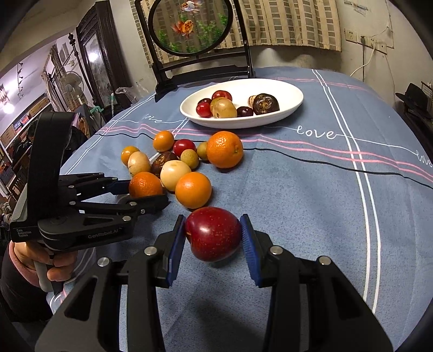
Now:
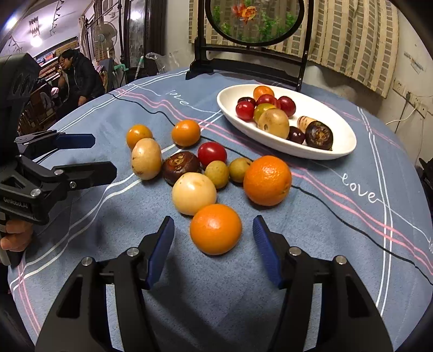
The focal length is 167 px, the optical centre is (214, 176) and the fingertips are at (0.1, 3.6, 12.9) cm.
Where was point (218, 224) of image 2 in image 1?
[191, 183]
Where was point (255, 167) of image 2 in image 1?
[210, 142]
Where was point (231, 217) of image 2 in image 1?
[200, 177]
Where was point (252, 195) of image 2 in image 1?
[215, 163]
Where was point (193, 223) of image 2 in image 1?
[176, 189]
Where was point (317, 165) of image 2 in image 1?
[271, 128]
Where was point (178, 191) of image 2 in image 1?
[162, 175]
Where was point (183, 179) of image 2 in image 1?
[164, 166]
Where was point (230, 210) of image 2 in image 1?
[198, 173]
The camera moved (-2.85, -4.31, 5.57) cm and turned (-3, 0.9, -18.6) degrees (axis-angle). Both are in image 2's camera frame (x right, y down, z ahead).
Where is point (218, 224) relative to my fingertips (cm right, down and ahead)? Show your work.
In image 1: (191, 183)
Lens distortion: small
Corrected for the turn = (191, 183) rotated by (3, -0.9, 18.6) degrees = (189, 166)
Shift in y = 166 − 224 = -58 px
Pixels from centre = 166 − 176 = -10 px
Depth = (focal length × move down − pixels from centre × move ahead) ÷ shift = (167 × (-4.31) − (-10) × 5.57) ÷ (-58) = (-719.77 − (-55.7)) ÷ (-58) = -664.07 ÷ (-58) = 11.4 cm
Right of the camera = (x − centre x) × depth ÷ focal length = (218 − 214) × 11.4 ÷ 167 = 0.3 cm
Down from the camera = (y − centre y) × depth ÷ focal length = (224 − 176) × 11.4 ÷ 167 = 3.3 cm
From the fingertips = (right, down, depth) − fingertips = (0.3, 3.3, 11.4) − (0.1, 3.6, 12.9) = (0.2, -0.3, -1.5) cm
Between the fingers? yes
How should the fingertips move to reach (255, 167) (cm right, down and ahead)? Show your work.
In image 1: (210, 142)
Lens distortion: small
Corrected for the turn = (210, 142) rotated by (3, -0.9, 18.6) degrees = (220, 133)
Shift in x = 220 − 255 = -35 px
Pixels from centre = 220 − 214 = 6 px
Depth = (focal length × move right − pixels from centre × move ahead) ÷ shift = (167 × (-2.85) − 6 × 5.57) ÷ (-35) = (-475.95 − 33.42) ÷ (-35) = -509.37 ÷ (-35) = 14.6 cm
Right of the camera ≈ 3.7 cm
Down from the camera ≈ -0.9 cm
From the fingertips = (right, down, depth) − fingertips = (3.7, -0.9, 14.6) − (0.1, 3.6, 12.9) = (3.6, -4.5, 1.7) cm
Between the fingers? no
